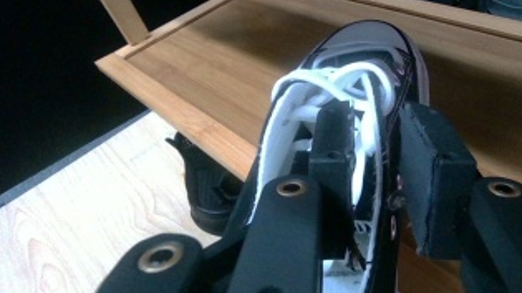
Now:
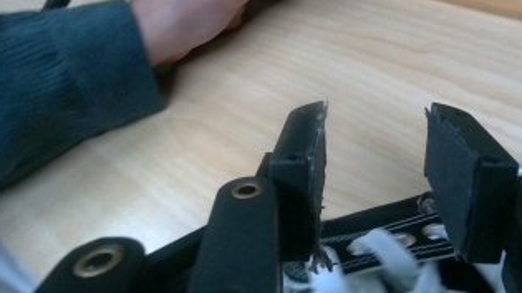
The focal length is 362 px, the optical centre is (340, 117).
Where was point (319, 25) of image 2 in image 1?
out of view
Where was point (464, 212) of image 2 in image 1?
on the gripper
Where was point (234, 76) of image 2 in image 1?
out of view
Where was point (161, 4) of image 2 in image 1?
out of view
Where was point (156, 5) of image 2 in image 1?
out of view
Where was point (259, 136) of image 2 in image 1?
out of view
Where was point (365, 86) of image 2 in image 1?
out of view
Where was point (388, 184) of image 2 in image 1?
out of view
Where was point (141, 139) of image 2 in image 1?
out of view
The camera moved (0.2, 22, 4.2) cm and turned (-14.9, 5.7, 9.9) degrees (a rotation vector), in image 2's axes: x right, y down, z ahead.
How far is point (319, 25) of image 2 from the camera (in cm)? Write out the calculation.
Same point in image 1: out of view, so can't triangulate
Depth ~ 28.8 cm
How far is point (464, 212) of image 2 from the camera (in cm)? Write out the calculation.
Same point in image 1: it moves with the camera, so can't triangulate
Depth ~ 7.8 cm
